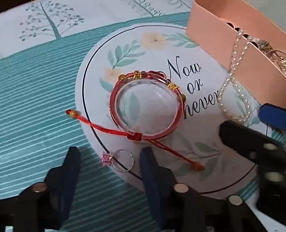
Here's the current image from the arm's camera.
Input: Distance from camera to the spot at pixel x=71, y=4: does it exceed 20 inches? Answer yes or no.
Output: no
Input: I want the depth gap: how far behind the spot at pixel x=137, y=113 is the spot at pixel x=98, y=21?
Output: 2 inches
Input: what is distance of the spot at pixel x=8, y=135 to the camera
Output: 5 inches
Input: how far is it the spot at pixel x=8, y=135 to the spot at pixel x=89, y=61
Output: 4 inches
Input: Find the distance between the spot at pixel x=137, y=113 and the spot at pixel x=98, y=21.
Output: 5 inches
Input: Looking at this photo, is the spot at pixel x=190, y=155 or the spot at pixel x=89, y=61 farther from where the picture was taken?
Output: the spot at pixel x=89, y=61
